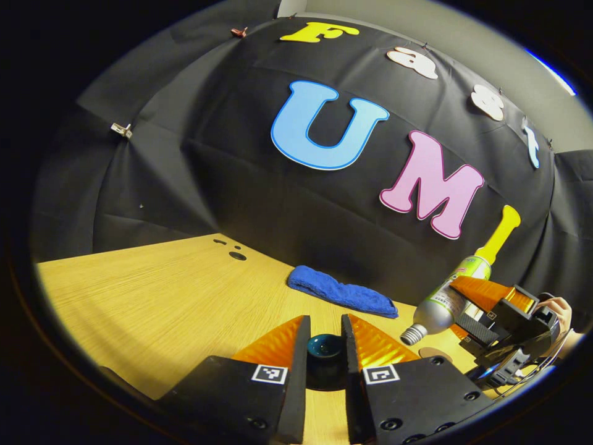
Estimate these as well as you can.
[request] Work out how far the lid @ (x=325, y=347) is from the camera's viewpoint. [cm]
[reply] Approx. 10.2 centimetres
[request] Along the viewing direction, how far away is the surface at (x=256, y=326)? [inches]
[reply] Approx. 11.2 inches
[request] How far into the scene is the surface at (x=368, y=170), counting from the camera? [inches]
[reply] Approx. 23.8 inches
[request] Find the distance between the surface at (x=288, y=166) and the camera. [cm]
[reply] Approx. 63.3 centimetres
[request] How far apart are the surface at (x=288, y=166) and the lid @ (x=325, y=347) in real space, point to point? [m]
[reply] Approx. 0.610 metres
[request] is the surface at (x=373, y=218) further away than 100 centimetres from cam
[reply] No
